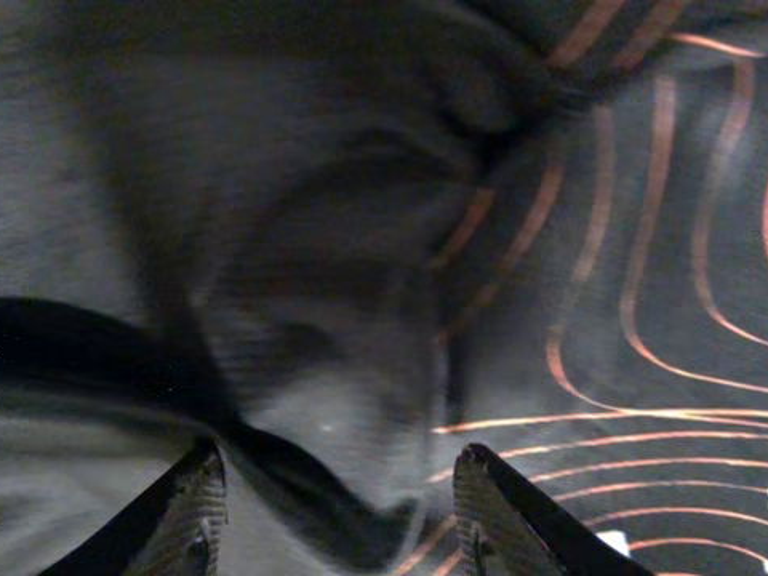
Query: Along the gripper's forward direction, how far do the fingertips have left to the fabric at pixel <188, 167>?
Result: 1.5 centimetres
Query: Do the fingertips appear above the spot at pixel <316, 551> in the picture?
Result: yes
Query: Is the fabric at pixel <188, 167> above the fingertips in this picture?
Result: yes
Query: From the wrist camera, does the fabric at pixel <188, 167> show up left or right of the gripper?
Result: left
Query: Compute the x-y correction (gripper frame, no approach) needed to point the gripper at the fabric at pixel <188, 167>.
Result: left: 2.4 centimetres, then up: 5.3 centimetres
